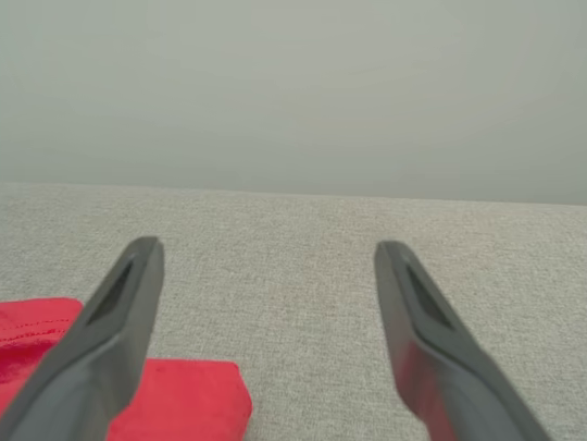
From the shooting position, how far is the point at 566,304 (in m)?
0.338

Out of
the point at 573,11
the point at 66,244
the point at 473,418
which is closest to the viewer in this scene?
the point at 473,418

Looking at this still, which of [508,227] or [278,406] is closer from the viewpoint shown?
[278,406]

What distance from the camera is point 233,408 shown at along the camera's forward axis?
0.781 feet

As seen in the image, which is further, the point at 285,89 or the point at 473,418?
the point at 285,89

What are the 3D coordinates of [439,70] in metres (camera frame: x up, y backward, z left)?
(0.169, -0.611, -0.163)

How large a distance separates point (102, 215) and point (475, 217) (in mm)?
308

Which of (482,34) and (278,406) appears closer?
(278,406)

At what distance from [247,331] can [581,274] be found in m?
0.225

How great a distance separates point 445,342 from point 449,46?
570 mm

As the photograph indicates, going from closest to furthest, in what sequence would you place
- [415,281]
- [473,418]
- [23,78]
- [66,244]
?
[473,418] < [415,281] < [66,244] < [23,78]

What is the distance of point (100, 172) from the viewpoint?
0.764 m

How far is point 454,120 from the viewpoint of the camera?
0.637 meters

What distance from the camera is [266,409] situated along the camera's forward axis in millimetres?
262

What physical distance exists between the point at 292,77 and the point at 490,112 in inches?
9.12

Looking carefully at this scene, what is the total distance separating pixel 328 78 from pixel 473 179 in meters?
0.215

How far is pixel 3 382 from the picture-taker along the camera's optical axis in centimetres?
22.7

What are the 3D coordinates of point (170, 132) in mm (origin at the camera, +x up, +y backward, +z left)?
(119, -710, 168)

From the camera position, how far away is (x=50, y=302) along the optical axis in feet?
0.795

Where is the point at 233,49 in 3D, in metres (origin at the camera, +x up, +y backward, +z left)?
(0.206, -0.636, 0.074)

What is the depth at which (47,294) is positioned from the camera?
33.6 centimetres

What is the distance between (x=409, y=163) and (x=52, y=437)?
2.098 ft

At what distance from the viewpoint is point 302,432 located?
252 millimetres
